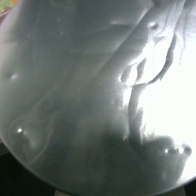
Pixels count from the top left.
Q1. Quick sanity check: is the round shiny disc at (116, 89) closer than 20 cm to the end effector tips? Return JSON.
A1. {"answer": true}

